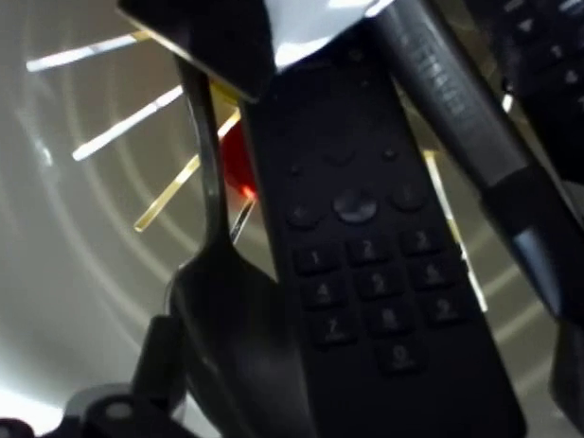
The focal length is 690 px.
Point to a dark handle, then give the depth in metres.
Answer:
(486, 127), 0.168 metres

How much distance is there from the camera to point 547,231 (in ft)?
0.527

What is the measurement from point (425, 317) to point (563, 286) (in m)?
0.033

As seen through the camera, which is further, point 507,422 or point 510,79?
point 510,79

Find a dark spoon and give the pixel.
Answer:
[239,336]

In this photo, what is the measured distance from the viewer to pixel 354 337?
14.8 cm

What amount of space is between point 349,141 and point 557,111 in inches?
1.93

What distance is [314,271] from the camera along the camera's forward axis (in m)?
0.155

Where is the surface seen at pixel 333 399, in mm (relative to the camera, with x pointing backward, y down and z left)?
(-143, 38, -9)

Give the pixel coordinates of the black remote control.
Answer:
(381, 269)

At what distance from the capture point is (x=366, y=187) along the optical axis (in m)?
0.165

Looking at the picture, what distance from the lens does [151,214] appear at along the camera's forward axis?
29.7 centimetres

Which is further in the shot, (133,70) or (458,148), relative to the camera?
(133,70)

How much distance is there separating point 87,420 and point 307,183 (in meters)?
0.079

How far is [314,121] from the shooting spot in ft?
0.568

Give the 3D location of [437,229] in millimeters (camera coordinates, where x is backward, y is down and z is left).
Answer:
(-160, 3, -33)

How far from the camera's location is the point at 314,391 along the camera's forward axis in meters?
0.144

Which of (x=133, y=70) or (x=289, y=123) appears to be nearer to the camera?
(x=289, y=123)

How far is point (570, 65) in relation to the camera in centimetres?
16.9

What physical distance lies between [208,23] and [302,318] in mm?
66
